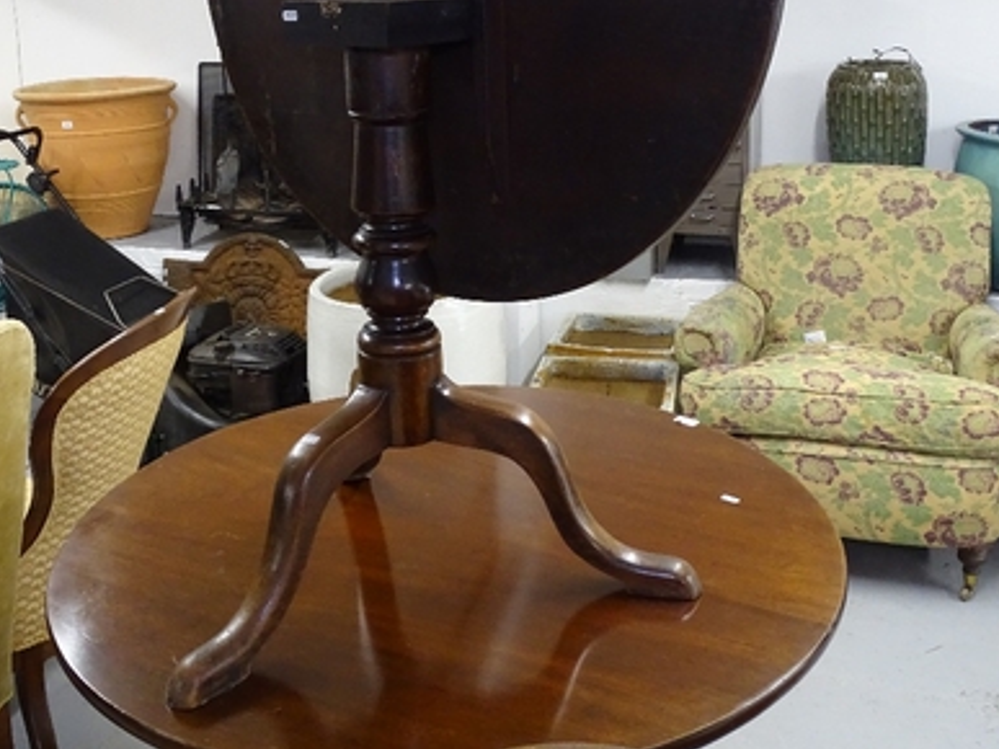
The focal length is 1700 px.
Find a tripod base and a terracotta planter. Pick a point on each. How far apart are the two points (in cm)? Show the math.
Tripod base: at (349, 463), depth ≈ 177.5 cm
Terracotta planter: at (104, 145), depth ≈ 484.5 cm
Gap across the image ≈ 94.3 cm
Depth gap = 484.5 - 177.5 = 307.0 cm
Total distance = √(gap across the image² + depth gap²) = √(94.3² + 307.0²) = 321.2 cm
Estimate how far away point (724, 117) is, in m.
1.692
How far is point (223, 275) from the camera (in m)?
4.645
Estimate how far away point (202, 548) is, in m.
1.833
